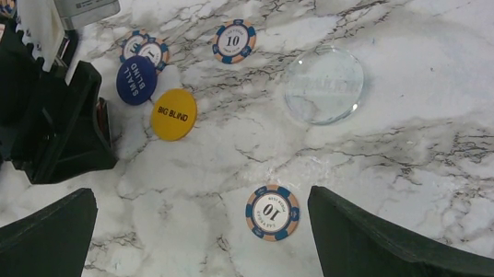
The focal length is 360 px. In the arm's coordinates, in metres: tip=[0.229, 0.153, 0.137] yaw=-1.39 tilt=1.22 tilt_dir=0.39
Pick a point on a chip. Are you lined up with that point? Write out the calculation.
Chip: at (272, 212)
Spot straight below the gripper: (294, 220)
Offset right in the picture ≈ -0.016 m
Offset up in the picture ≈ 0.007 m
Picture right, in the arm's axes = (cos(yaw), sin(yaw)) = (cos(-1.39), sin(-1.39)) = (0.180, -0.984)
Picture up, in the arm's axes = (-sin(yaw), cos(yaw)) = (0.984, 0.180)
Move = offset right × picture right + offset up × picture up = -0.016 × (0.180, -0.984) + 0.007 × (0.984, 0.180) = (0.004, 0.017) m
Goal = tip + move = (0.229, 0.153) + (0.004, 0.017) = (0.233, 0.170) m
Length of the move = √(0.004² + 0.017²) = 0.017 m
Lined up (within 0.02 m)? 0.017 < 0.02, so yes
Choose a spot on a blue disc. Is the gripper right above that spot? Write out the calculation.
Blue disc: at (136, 75)
Spot straight below the gripper: (294, 220)
Offset right in the picture ≈ -0.140 m
Offset up in the picture ≈ 0.144 m
Picture right, in the arm's axes = (cos(yaw), sin(yaw)) = (cos(-1.39), sin(-1.39)) = (0.180, -0.984)
Picture up, in the arm's axes = (-sin(yaw), cos(yaw)) = (0.984, 0.180)
Move = offset right × picture right + offset up × picture up = -0.140 × (0.180, -0.984) + 0.144 × (0.984, 0.180) = (0.116, 0.164) m
Goal = tip + move = (0.229, 0.153) + (0.116, 0.164) = (0.345, 0.317) m
Length of the move = √(0.116² + 0.164²) = 0.201 m
Lined up (within 0.02 m)? 0.201 ≥ 0.02, so no
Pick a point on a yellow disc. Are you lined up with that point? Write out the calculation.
Yellow disc: at (175, 108)
Spot straight below the gripper: (294, 220)
Offset right in the picture ≈ -0.099 m
Offset up in the picture ≈ 0.103 m
Picture right, in the arm's axes = (cos(yaw), sin(yaw)) = (cos(-1.39), sin(-1.39)) = (0.180, -0.984)
Picture up, in the arm's axes = (-sin(yaw), cos(yaw)) = (0.984, 0.180)
Move = offset right × picture right + offset up × picture up = -0.099 × (0.180, -0.984) + 0.103 × (0.984, 0.180) = (0.084, 0.116) m
Goal = tip + move = (0.229, 0.153) + (0.084, 0.116) = (0.313, 0.269) m
Length of the move = √(0.084² + 0.116²) = 0.143 m
Lined up (within 0.02 m)? 0.143 ≥ 0.02, so no
